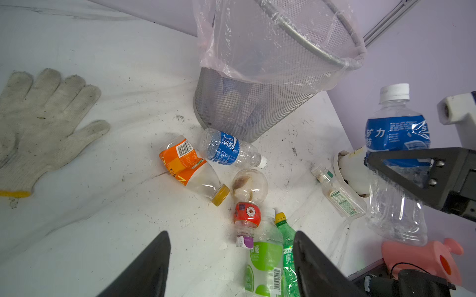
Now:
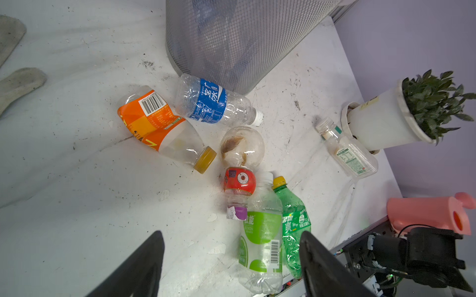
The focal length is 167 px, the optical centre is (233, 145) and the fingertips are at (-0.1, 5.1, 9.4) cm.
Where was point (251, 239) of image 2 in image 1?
[257, 266]
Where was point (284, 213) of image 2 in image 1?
[285, 246]
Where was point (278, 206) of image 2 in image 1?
[280, 238]
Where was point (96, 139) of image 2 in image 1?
[139, 174]
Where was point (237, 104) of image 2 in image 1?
[247, 151]
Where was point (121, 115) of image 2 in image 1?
[162, 156]
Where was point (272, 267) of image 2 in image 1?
[274, 293]
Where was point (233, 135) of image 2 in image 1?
[243, 175]
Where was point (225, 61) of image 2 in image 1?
[238, 120]
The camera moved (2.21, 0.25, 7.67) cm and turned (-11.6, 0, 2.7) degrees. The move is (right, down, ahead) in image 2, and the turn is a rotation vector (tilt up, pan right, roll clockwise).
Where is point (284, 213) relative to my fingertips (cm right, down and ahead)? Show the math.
In image 1: (285, 246)
Lens distortion: small, but non-square pixels can throw off triangulation
Depth ~ 28.3 cm
Right of the camera ~ 8.7 cm
Down from the camera ~ 10.8 cm
From the fingertips = (right, down, depth) - fingertips = (8.7, 10.8, 28.3) - (-0.1, 5.1, 9.4) = (8.8, 5.7, 18.9) cm
If I closed now, would that point be between the fingertips? no
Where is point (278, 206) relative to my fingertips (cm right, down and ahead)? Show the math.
In image 1: (280, 238)
Lens distortion: small, but non-square pixels can throw off triangulation
Depth ~ 27.0 cm
Right of the camera ~ 7.3 cm
Down from the camera ~ 9.2 cm
From the fingertips = (right, down, depth) - fingertips = (7.3, 9.2, 27.0) - (-0.1, 5.1, 9.4) = (7.4, 4.1, 17.6) cm
If I closed now, would that point be between the fingertips? no
